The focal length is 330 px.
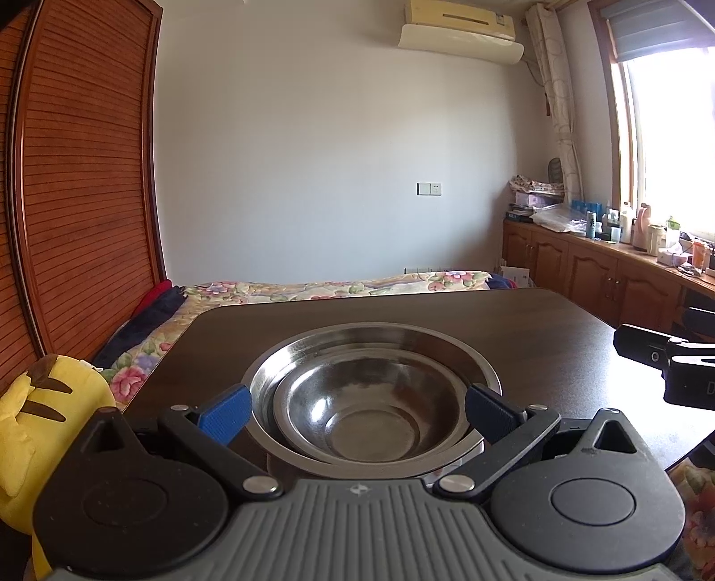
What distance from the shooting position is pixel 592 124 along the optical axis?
4.791ft

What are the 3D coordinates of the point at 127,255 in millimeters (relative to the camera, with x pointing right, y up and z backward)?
(-834, 205, -958)

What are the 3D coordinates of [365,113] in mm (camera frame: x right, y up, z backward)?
(13, 1274, -1868)

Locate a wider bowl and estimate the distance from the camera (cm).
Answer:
(465, 353), 23.2 cm

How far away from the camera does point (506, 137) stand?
1980 millimetres

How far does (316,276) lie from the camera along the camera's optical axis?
222.6cm

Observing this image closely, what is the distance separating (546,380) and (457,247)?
6.691 feet

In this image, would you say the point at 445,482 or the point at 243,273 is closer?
the point at 445,482

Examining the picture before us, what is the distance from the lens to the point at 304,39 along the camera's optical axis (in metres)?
1.627

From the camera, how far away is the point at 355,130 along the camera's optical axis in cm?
190.4

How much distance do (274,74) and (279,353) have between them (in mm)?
2200

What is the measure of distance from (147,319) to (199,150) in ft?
4.755

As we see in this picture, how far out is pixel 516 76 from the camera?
180.1 cm

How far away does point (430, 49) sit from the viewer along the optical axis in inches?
66.35

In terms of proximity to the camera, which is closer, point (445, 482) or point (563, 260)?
point (445, 482)

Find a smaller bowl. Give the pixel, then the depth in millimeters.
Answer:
[371,407], 255 millimeters

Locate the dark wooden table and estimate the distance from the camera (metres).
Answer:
(514, 326), 0.453 metres

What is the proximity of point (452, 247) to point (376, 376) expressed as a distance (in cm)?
213.2

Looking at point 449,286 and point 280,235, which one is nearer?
point 449,286

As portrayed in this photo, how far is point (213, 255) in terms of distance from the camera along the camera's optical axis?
6.872 ft

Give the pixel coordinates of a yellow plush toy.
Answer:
[40,416]

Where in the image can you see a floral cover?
(313,291)
